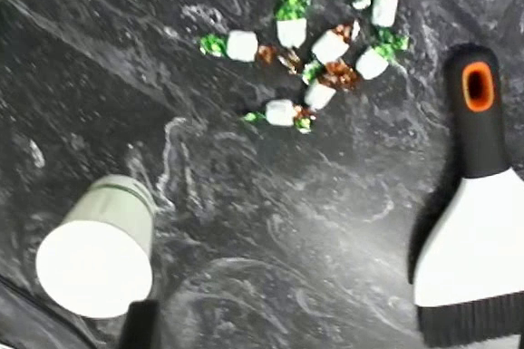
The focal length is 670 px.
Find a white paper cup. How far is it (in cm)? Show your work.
Location: (92, 263)
Edge pixels: (40, 244), (151, 248)
Size in the image = sqrt((151 - 40)^2 + (248 - 244)^2) = 111 px
Physical size ≈ 8.2 cm
Depth = focal length * physical size / size in the image = 670 * 8.2 / 111 = 49.5 cm
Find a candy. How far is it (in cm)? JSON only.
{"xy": [383, 15], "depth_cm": 48.3}
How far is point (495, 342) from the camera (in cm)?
65.6
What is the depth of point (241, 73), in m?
0.528
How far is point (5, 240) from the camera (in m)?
0.625
